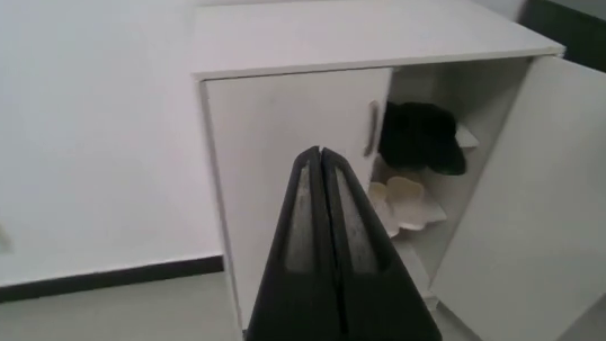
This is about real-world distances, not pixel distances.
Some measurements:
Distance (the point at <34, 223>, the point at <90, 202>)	6.2 inches
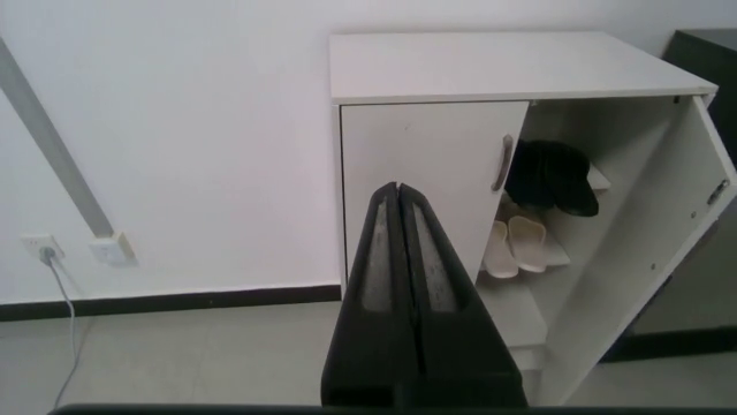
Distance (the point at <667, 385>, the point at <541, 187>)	32.7 inches
